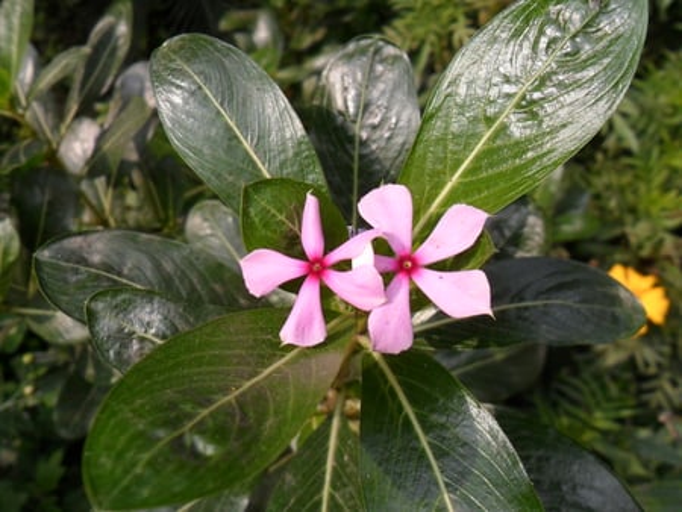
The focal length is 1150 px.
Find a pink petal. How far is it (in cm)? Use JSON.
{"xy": [456, 291], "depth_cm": 25.2}
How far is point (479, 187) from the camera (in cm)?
27.4
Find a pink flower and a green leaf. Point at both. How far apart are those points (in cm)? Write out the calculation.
Pink flower: at (416, 261), depth ≈ 25.8 cm
Green leaf: at (543, 306), depth ≈ 31.4 cm
Difference in the image plane ≈ 4.0 cm
Depth difference = 31.4 − 25.8 = 5.6 cm
Straight-line distance = √(difference in the image plane² + depth difference²) = √(4.0² + 5.6²) = 6.9 cm
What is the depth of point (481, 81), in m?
0.28
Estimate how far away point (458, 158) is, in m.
0.28
